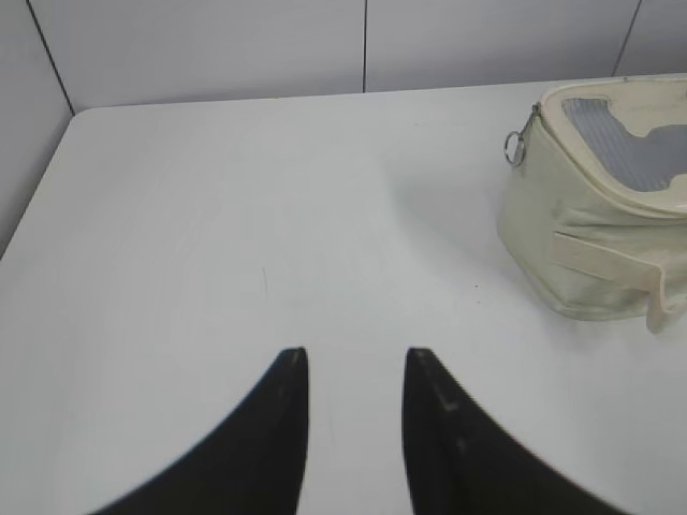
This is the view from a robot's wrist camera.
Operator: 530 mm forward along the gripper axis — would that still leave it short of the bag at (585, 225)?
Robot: no
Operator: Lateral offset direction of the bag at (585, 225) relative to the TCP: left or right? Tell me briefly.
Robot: Going by the photo, right.
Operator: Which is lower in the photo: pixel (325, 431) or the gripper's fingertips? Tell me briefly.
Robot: Pixel (325, 431) is lower in the photo.
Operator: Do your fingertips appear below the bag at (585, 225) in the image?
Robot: Yes.
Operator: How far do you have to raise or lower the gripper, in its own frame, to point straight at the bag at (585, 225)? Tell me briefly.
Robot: Shift 56 mm down.
